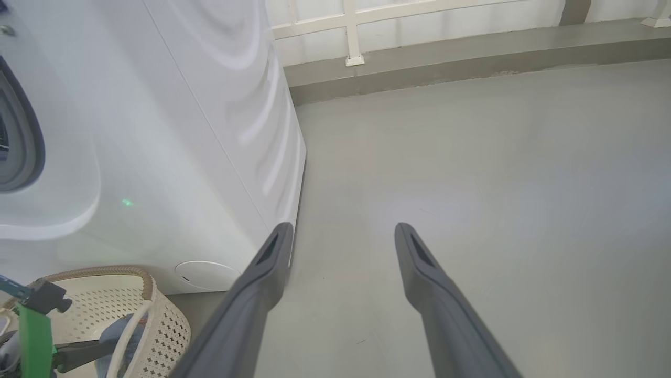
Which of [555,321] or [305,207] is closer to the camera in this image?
[555,321]

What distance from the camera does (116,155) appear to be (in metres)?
0.234

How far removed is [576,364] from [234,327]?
0.414 metres

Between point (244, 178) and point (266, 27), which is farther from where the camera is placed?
point (266, 27)

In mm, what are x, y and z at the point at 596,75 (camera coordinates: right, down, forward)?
(781, -336, 723)

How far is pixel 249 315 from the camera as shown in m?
0.066

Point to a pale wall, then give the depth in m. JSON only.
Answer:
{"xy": [472, 26], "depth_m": 0.920}

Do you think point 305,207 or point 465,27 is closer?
point 305,207

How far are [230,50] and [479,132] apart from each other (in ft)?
1.922

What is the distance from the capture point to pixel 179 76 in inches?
9.08

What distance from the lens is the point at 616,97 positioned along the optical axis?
625 millimetres

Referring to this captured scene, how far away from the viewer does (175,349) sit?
354 mm

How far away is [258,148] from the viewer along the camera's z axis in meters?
0.388

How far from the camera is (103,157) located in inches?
9.33

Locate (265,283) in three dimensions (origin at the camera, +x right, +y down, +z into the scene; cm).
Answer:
(-2.1, 2.9, 7.7)

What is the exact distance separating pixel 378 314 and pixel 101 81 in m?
0.404

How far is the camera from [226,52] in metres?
0.317

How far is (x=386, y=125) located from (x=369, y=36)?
43.2cm
